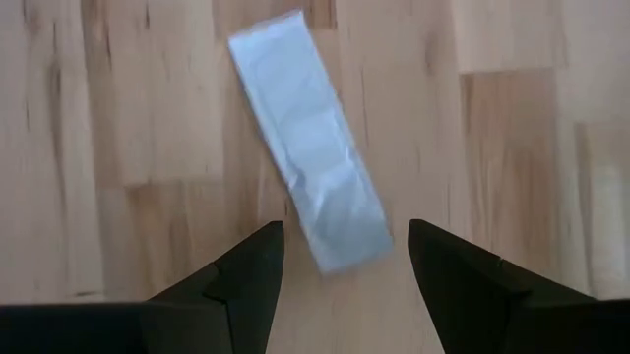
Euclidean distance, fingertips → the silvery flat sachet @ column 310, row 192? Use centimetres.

1.9 centimetres in a straight line.

